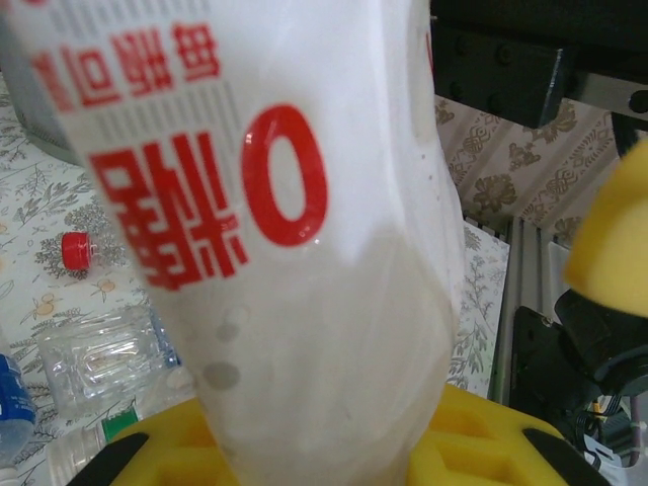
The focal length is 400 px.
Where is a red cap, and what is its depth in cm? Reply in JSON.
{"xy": [75, 243], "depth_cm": 32.0}
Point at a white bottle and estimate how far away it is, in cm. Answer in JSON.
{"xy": [68, 453], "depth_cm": 21.9}
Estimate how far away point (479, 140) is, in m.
0.599
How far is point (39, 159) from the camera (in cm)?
42.5
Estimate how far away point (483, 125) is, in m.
0.584
